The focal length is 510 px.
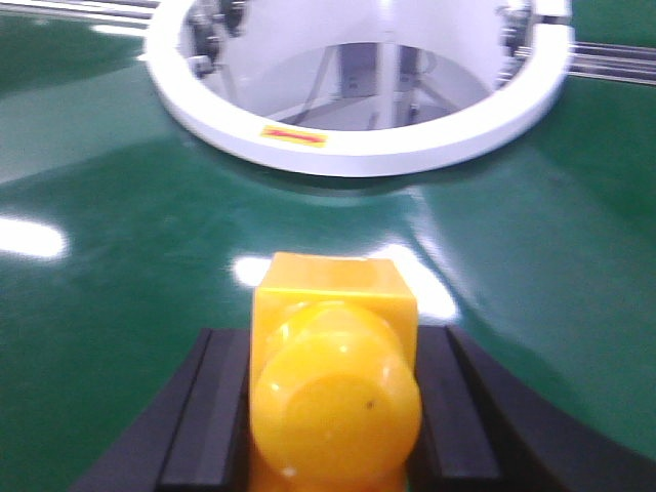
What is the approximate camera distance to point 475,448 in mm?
83

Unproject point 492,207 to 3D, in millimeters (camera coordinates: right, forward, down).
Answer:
(174, 538, -23)

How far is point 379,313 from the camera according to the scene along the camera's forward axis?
0.097 m

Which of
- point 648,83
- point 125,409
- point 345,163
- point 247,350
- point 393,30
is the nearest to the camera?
point 247,350

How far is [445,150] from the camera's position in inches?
21.69

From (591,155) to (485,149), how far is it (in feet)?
0.403

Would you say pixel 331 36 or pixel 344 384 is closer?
pixel 344 384

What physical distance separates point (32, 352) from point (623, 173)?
620 millimetres

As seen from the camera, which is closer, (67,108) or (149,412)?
(149,412)

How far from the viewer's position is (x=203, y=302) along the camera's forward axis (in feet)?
1.562

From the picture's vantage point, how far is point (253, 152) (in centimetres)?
57.1

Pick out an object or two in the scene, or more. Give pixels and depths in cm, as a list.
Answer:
- yellow block (333,297): 9.7 cm

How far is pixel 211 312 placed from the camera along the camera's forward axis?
470 mm

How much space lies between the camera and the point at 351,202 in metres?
0.550

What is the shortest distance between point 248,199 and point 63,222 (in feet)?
0.650

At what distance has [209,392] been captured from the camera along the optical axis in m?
0.093

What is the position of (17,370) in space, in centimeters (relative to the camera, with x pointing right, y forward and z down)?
(-26.8, 44.3, 12.2)

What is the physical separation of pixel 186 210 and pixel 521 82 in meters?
0.419
